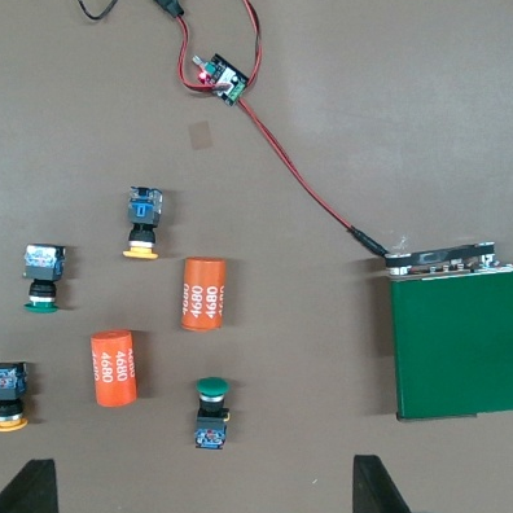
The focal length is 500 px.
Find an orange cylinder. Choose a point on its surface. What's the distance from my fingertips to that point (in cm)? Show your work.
Where the fingertips would meet: pixel (208, 468), depth ≈ 16.4 cm
Orange cylinder: pixel (113, 360), depth ≈ 56.8 cm
Forward = object depth − fingertip depth = 56.8 − 16.4 = 40.4 cm
Right of the fingertips ≈ -13.3 cm
Down from the fingertips ≈ 3.0 cm
Distance = √(forward² + right² + down²) = √(40.4² + (-13.3)² + 3.0²) = 42.6 cm
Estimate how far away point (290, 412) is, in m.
0.610
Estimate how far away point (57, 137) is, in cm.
57.7
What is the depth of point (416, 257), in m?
0.517
